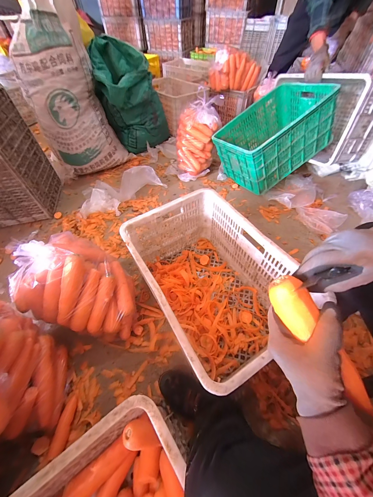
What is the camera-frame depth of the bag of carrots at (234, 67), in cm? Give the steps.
Opposite edges: (208, 71), (260, 71)
True size across the view ~ 36.7 cm
Apparent size = 260 - 208 = 52 px
Focal length ~ 200 px
Distance = focal length * true size / apparent size = 200 * 36.7 / 52 = 141.2 cm
